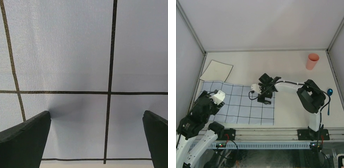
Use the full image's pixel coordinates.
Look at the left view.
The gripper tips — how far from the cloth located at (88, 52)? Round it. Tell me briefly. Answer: 6 cm, roughly.
